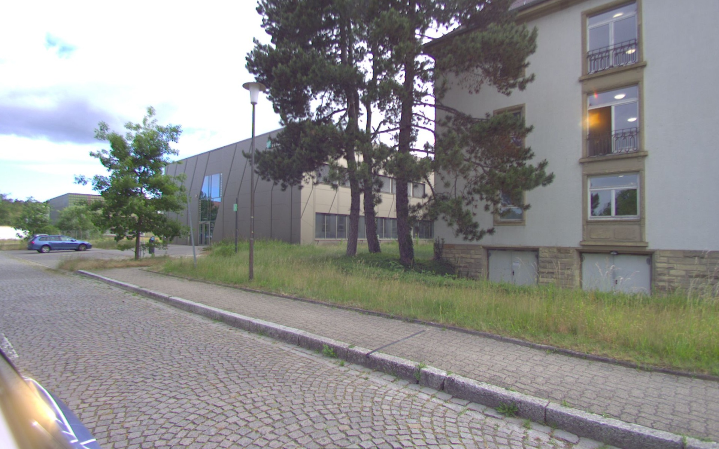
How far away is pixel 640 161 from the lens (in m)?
14.8

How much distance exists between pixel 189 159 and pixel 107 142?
84.8ft

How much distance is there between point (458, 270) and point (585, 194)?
6903 millimetres

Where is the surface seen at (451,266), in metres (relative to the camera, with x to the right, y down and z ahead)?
(5.23, 2.28, 20.06)

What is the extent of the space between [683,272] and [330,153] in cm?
1365

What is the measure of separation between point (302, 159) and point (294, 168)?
77 cm

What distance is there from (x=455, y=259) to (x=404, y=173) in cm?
921

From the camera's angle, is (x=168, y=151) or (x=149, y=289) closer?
(x=149, y=289)

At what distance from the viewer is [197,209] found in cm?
4113

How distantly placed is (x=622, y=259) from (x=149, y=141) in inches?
884

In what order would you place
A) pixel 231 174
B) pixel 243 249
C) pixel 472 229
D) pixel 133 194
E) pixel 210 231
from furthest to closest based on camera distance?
1. pixel 210 231
2. pixel 231 174
3. pixel 243 249
4. pixel 133 194
5. pixel 472 229

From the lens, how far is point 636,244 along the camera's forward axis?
14744mm

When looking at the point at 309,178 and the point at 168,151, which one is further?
the point at 168,151

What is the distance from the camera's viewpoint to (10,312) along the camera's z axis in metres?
7.27

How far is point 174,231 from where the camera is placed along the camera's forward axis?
18.9m

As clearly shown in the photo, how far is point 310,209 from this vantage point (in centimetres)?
2976

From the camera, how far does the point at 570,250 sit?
642 inches

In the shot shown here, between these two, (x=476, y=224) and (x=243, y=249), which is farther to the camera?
(x=243, y=249)

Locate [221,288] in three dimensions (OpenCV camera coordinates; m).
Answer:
(-3.60, 1.74, 10.20)

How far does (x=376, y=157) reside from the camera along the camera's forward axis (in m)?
12.2

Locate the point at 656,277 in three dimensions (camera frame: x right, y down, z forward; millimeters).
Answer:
(11736, 2042, 14500)

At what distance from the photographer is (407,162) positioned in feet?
38.3

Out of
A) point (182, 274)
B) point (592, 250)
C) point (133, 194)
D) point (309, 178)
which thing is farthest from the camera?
point (133, 194)
